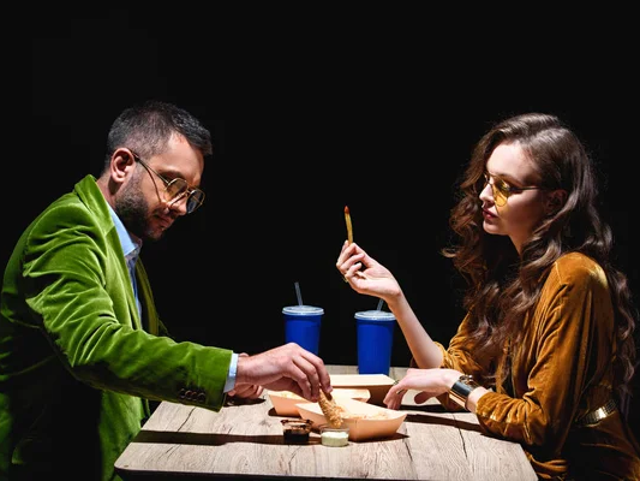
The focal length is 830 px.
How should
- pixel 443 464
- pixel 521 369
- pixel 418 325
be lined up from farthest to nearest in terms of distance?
pixel 418 325
pixel 521 369
pixel 443 464

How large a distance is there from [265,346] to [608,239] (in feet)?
6.16

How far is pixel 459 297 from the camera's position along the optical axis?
366cm

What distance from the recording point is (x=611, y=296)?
2.31m

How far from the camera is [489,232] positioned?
103 inches

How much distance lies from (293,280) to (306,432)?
5.80 ft

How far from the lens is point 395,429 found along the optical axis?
211 centimetres

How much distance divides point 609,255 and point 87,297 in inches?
57.8

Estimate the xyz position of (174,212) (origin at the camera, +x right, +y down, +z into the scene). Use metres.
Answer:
(-0.45, -0.09, 2.55)

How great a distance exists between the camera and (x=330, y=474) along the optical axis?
180cm

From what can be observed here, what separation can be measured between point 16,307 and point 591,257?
5.30 ft

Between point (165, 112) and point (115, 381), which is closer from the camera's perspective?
point (115, 381)

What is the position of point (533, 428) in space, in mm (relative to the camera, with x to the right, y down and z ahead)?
(544, 479, 2112)

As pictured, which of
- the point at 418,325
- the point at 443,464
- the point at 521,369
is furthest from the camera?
the point at 418,325

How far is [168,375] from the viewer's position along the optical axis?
1945 millimetres

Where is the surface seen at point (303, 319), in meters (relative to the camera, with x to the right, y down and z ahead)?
(-0.06, 0.26, 2.72)

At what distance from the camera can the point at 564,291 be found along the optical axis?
220cm

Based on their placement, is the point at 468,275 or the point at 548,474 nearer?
the point at 548,474

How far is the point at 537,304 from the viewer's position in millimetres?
2331

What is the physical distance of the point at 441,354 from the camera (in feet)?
9.16

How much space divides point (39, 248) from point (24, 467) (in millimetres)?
569

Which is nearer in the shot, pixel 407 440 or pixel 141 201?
pixel 407 440

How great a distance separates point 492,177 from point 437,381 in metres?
0.64
